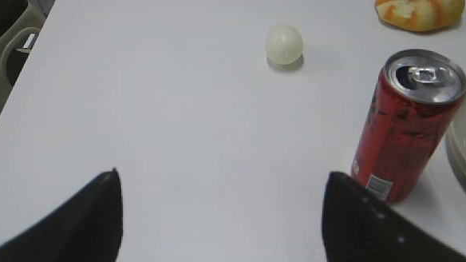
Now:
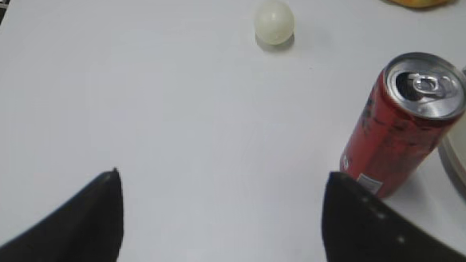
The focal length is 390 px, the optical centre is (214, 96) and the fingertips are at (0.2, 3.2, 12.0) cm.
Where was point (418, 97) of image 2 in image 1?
[418, 86]
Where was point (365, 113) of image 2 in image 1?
[371, 110]
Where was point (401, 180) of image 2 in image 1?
[411, 182]
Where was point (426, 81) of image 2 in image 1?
[424, 72]
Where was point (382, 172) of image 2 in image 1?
[391, 170]
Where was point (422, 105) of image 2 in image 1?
[422, 93]
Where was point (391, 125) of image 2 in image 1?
[394, 114]
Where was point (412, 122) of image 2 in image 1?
[413, 109]
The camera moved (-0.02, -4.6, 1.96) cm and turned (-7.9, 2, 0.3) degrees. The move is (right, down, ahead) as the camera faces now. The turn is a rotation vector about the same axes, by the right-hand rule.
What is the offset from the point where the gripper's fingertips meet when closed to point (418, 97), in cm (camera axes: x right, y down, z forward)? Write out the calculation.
Same point in image 1: (418, 86)
Lens distortion: small
Without the rotation = (418, 86) rotated by (7.9, -2, -0.3) degrees = (403, 31)
Shift in y = 31 - 97 = -66 px
Pixels from centre = 31 - 96 = -65 px
Depth = (focal length × move down - pixels from centre × move ahead) / shift = (390 × (-4.6) - (-65) × 1.96) / (-66) = (-1794 - (-127.4)) / (-66) = -1666.6 / (-66) = 25.3 cm
Right of the camera ≈ 13.1 cm
Down from the camera ≈ 0.0 cm
From the fingertips = (right, down, depth) - fingertips = (13.1, 0.0, 25.3) - (0.2, 3.2, 12.0) = (12.9, -3.2, 13.3) cm
If I closed now, would that point be between the fingertips? no
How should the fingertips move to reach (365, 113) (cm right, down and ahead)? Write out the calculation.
Same point in image 1: (371, 110)
Lens distortion: small
Without the rotation = (371, 110) rotated by (7.9, -2, -0.3) degrees = (356, 55)
Shift in y = 55 - 113 = -58 px
Pixels from centre = 55 - 96 = -41 px
Depth = (focal length × move down - pixels from centre × move ahead) / shift = (390 × (-4.6) - (-41) × 1.96) / (-58) = (-1794 - (-80.36)) / (-58) = -1713.64 / (-58) = 29.5 cm
Right of the camera = (x - centre x) × depth / focal length = (365 - 214) × 29.5 / 390 = 11.4 cm
Down from the camera = (y - centre y) × depth / focal length = (113 - 96) × 29.5 / 390 = 1.3 cm
From the fingertips = (right, down, depth) - fingertips = (11.4, 1.3, 29.5) - (0.2, 3.2, 12.0) = (11.2, -1.9, 17.5) cm
If I closed now, would that point be between the fingertips? no
